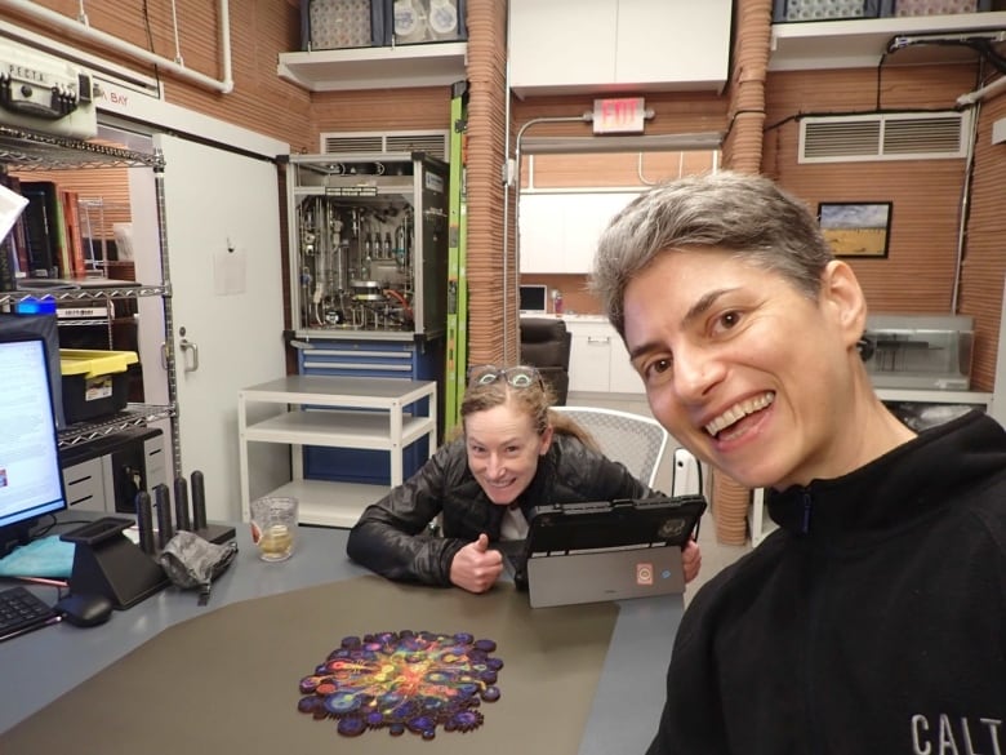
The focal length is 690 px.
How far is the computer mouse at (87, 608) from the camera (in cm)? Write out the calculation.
Opposite edges: (55, 608), (112, 614)
Real size ≈ 10.5 cm
Size in pixels = √((112 − 55)² + (614 − 608)²) = 57 px
Distance = focal length × real size ÷ size in pixels = 690 × 10.5 ÷ 57 = 127.1 cm
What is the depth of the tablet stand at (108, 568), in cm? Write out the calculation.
Opposite edges: (83, 524), (131, 607)
Real size ≈ 18.5 cm
Size in pixels = √((131 − 83)² + (607 − 524)²) = 96 px
Distance = focal length × real size ÷ size in pixels = 690 × 18.5 ÷ 96 = 133.0 cm
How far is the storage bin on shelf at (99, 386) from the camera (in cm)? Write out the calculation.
Opposite edges: (59, 361), (139, 361)
Real size ≈ 22.3 cm
Size in pixels = 139 − 59 = 80 px
Distance = focal length × real size ÷ size in pixels = 690 × 22.3 ÷ 80 = 192.3 cm
